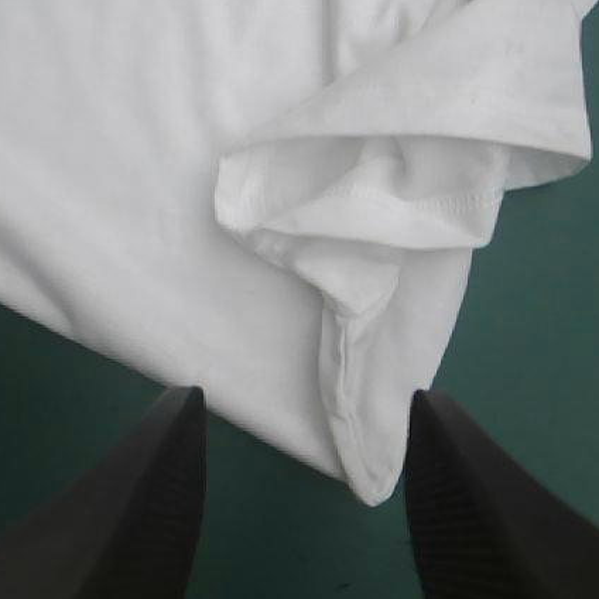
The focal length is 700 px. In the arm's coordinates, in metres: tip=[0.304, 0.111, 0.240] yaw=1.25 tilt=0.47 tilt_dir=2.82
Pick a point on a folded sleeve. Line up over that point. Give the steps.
Folded sleeve: pixel (413, 190)
Spot straight below the gripper: (298, 380)
Offset right in the image ≈ 0.043 m
Offset up in the image ≈ 0.074 m
Image right, in the arm's axes = (cos(yaw), sin(yaw)) = (cos(1.25), sin(1.25)) = (0.315, 0.949)
Image up, in the arm's axes = (-sin(yaw), cos(yaw)) = (-0.949, 0.315)
Move = offset right * image right + offset up * image up = 0.043 * (0.315, 0.949) + 0.074 * (-0.949, 0.315) = (-0.057, 0.064) m
Target = tip + move = (0.304, 0.111) + (-0.057, 0.064) = (0.247, 0.175) m
Length of the move = sqrt((-0.057)^2 + 0.064^2) = 0.086 m
Lined up before the move (within 0.02 m)? 0.086 >= 0.02, so no
